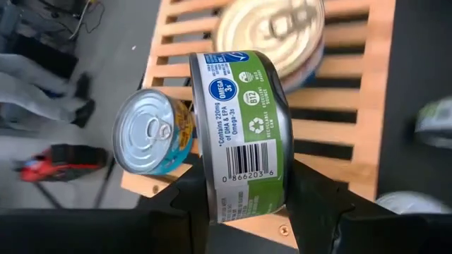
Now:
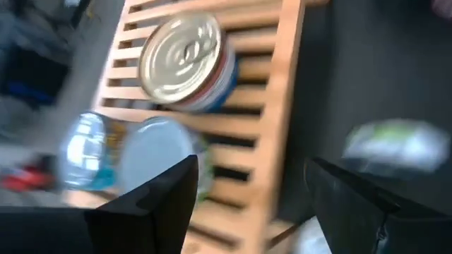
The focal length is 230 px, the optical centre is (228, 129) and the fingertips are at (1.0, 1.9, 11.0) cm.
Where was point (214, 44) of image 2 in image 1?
[311, 16]
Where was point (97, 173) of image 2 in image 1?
[166, 154]
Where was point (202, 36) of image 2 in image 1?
[296, 6]
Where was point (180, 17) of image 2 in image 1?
out of view
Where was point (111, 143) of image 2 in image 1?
[179, 122]
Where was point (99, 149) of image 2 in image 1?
[168, 128]
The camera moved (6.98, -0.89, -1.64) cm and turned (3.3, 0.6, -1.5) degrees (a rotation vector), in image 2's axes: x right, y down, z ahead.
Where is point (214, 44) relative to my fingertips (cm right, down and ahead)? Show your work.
Match in image 1: (311, 16)
Lens distortion: small
Corrected for the turn = (311, 16) rotated by (-3.3, -0.6, 1.5) degrees = (309, 34)
Shift in x = 309 - 214 = 95 px
Pixels from centre = 309 - 228 = 81 px
Depth = (focal length * move right - pixels from centre * move ahead) / shift = (230 * 6.98 - 81 * (-1.64)) / 95 = (1605.4 - (-132.84)) / 95 = 1738.24 / 95 = 18.3 cm
Right of the camera = (x - centre x) * depth / focal length = (214 - 228) * 18.3 / 230 = -1.1 cm
Down from the camera = (y - centre y) * depth / focal length = (44 - 129) * 18.3 / 230 = -6.8 cm
Offset = (right, down, depth) - fingertips = (-1.1, -6.8, 18.3) - (1.0, 1.9, 11.0) = (-2.1, -8.7, 7.3) cm
Between the fingers? no
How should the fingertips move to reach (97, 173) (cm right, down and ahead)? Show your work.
Match in image 1: (166, 154)
Lens distortion: small
Corrected for the turn = (166, 154) rotated by (-3.3, -0.6, 1.5) degrees = (162, 166)
Shift in x = 162 - 97 = 65 px
Pixels from centre = 162 - 228 = -66 px
Depth = (focal length * move right - pixels from centre * move ahead) / shift = (230 * 6.98 - (-66) * (-1.64)) / 65 = (1605.4 - 108.24) / 65 = 1497.16 / 65 = 23.0 cm
Right of the camera ≈ -13.2 cm
Down from the camera ≈ 4.6 cm
Offset = (right, down, depth) - fingertips = (-13.2, 4.6, 23.0) - (1.0, 1.9, 11.0) = (-14.2, 2.7, 12.0) cm
Between the fingers? no
